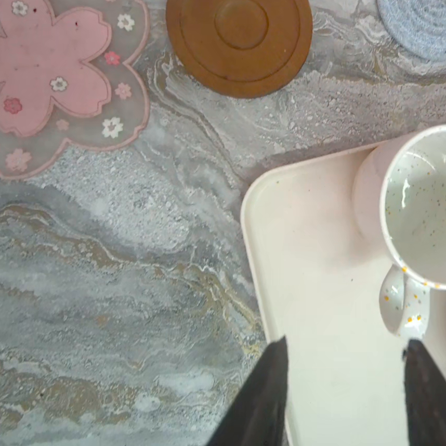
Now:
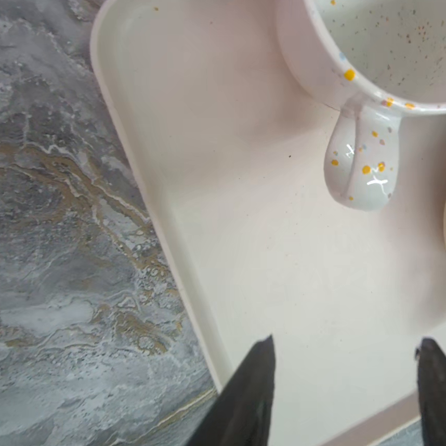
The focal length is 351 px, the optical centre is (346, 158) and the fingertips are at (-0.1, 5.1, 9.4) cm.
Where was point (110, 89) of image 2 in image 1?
[248, 233]
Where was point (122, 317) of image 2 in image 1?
[231, 387]
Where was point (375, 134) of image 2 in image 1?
[416, 296]
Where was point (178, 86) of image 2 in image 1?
[285, 230]
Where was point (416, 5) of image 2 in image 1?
[443, 181]
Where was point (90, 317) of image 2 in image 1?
[211, 385]
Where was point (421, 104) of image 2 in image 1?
[443, 284]
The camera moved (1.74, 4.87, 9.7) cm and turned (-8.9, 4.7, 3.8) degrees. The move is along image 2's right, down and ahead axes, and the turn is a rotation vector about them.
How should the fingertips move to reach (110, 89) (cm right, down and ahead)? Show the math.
Match in image 1: (248, 233)
Lens distortion: small
Without the rotation = (248, 233) rotated by (8.9, -4.7, -3.8) degrees = (222, 186)
Shift in x = 222 - 110 = 112 px
Pixels from centre = 222 - 346 = -124 px
Depth = (focal length * move right - pixels from centre * move ahead) / shift = (351 * 1.74 - (-124) * 9.7) / 112 = (610.74 - (-1202.8)) / 112 = 1813.54 / 112 = 16.2 cm
Right of the camera ~ -10.9 cm
Down from the camera ~ -3.0 cm
Offset = (right, down, depth) - fingertips = (-10.9, -3.0, 16.2) - (-0.1, 5.1, 9.4) = (-10.8, -8.1, 6.8) cm
If I closed now, would that point be between the fingertips? no
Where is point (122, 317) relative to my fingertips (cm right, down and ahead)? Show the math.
Match in image 1: (231, 387)
Lens distortion: small
Without the rotation = (231, 387) rotated by (8.9, -4.7, -3.8) degrees = (223, 328)
Shift in x = 223 - 122 = 101 px
Pixels from centre = 223 - 346 = -123 px
Depth = (focal length * move right - pixels from centre * move ahead) / shift = (351 * 1.74 - (-123) * 9.7) / 101 = (610.74 - (-1193.1)) / 101 = 1803.84 / 101 = 17.9 cm
Right of the camera ~ -11.5 cm
Down from the camera ~ 7.6 cm
Offset = (right, down, depth) - fingertips = (-11.5, 7.6, 17.9) - (-0.1, 5.1, 9.4) = (-11.4, 2.5, 8.5) cm
If I closed now, would that point be between the fingertips? no
